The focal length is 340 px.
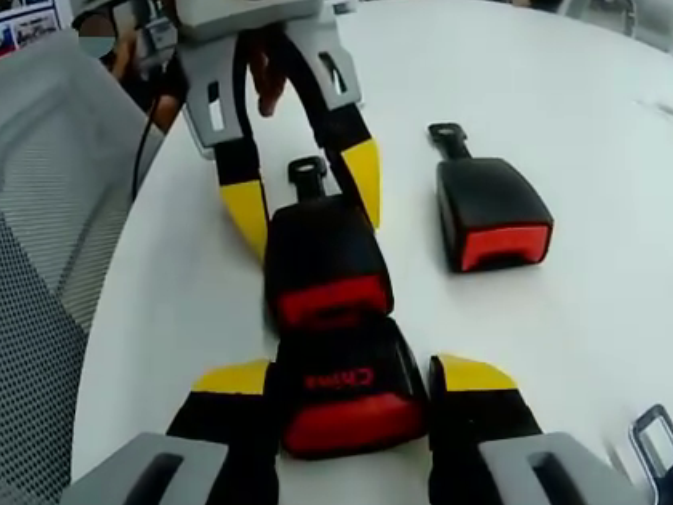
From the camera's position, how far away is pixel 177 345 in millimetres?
160

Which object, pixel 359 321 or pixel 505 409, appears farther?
pixel 359 321

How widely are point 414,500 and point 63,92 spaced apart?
0.423 meters

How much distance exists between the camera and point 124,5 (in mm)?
1770

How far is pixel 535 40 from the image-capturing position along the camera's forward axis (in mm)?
503

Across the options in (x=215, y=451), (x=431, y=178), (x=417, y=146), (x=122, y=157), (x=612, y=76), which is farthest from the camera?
(x=612, y=76)

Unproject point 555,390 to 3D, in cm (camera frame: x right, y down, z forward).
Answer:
(9.0, 6.1, 11.2)

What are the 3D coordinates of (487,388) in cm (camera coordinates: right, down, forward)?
(4.3, 4.1, 8.6)

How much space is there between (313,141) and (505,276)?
20.5 centimetres

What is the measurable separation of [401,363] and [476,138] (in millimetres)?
217

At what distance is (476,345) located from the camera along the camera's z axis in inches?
5.38

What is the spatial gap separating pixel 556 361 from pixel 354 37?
0.724 metres

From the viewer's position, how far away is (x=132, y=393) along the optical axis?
0.140m

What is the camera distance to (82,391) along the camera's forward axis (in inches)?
5.51

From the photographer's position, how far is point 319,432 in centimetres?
9.8

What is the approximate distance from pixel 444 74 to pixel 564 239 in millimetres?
309

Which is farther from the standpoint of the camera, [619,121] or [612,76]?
[612,76]

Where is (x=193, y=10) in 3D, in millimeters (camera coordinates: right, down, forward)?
(-63, -102, 109)

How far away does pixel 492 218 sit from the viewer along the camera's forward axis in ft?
0.477

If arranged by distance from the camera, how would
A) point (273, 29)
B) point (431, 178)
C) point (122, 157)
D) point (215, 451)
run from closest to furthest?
point (215, 451)
point (273, 29)
point (431, 178)
point (122, 157)

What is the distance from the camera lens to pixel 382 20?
799mm

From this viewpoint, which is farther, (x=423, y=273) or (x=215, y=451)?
(x=423, y=273)

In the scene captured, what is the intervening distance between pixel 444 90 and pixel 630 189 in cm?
23.5
